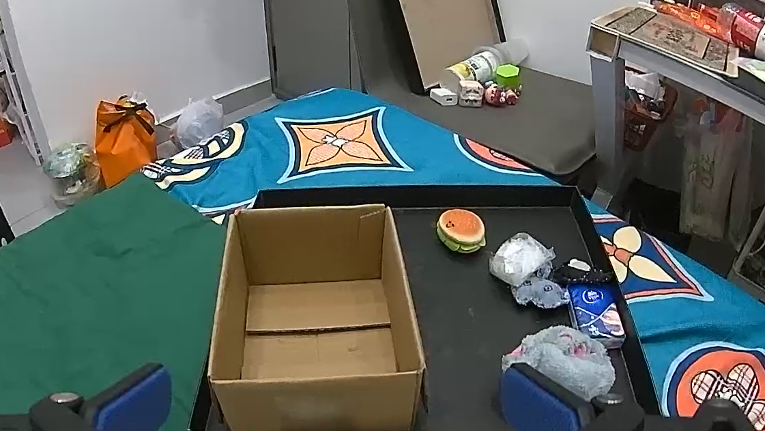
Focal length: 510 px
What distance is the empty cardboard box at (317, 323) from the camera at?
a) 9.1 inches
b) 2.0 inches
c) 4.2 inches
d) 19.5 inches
d
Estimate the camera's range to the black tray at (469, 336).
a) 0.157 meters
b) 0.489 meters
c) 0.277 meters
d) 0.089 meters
b
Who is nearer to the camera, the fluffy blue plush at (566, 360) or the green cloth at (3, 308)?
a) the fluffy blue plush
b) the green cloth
a
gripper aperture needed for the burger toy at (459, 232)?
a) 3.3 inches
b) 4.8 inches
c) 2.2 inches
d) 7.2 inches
c
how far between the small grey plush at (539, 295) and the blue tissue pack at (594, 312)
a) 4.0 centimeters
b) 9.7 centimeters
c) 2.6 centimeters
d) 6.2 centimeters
d
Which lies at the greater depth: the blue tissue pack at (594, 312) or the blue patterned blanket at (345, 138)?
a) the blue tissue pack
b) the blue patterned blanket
b
